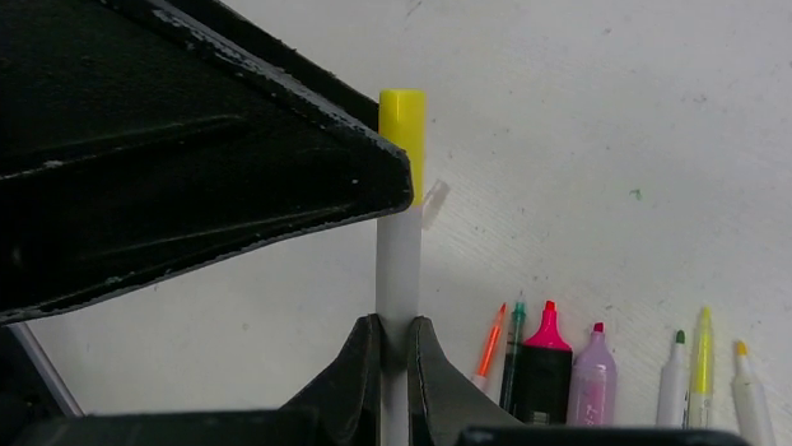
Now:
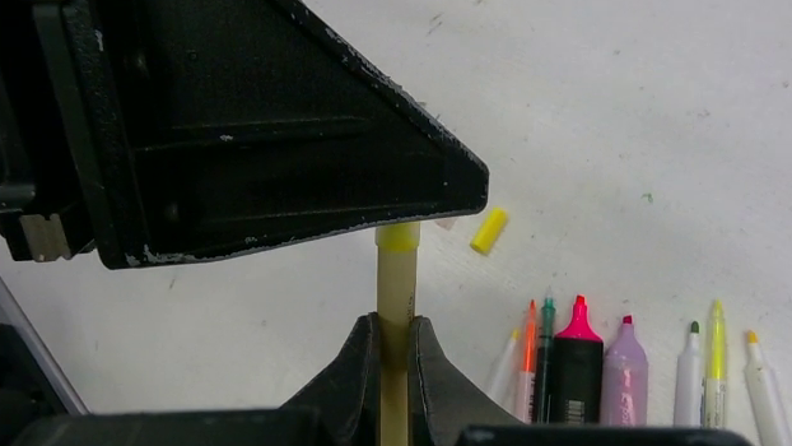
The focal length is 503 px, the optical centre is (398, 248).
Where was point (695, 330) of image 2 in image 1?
[681, 340]
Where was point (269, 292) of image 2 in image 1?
[249, 295]
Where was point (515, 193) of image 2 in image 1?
[495, 189]
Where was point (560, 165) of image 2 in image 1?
[544, 158]
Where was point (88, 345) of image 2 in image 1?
[80, 347]
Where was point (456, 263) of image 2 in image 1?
[434, 265]
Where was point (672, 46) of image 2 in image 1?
[668, 22]
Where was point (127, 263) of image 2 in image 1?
moved
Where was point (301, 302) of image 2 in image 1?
[280, 306]
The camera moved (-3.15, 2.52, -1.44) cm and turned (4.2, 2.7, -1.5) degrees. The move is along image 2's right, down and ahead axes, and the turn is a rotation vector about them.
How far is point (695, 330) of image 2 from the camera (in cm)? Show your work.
In image 1: (681, 340)
Lens distortion: small
With the camera's turn undone = (681, 340) rotated by (-4.2, -2.7, 1.5) degrees = (652, 383)
Shift in y = 383 − 330 = 53 px
Pixels from centre = 383 − 248 = 135 px
Depth = (focal length × move down − pixels from centre × move ahead) ÷ shift = (503 × 2.52 − 135 × (-1.44)) ÷ 53 = (1267.56 − (-194.4)) ÷ 53 = 1461.96 ÷ 53 = 27.6 cm
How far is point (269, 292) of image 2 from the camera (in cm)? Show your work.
In image 1: (249, 295)
Lens distortion: small
With the camera's turn undone = (249, 295) rotated by (-4.2, -2.7, 1.5) degrees = (220, 329)
Shift in x = 220 − 269 = -49 px
Pixels from centre = 220 − 398 = -178 px
Depth = (focal length × move right − pixels from centre × move ahead) ÷ shift = (503 × (-3.15) − (-178) × (-1.44)) ÷ (-49) = (-1584.45 − 256.32) ÷ (-49) = -1840.77 ÷ (-49) = 37.6 cm
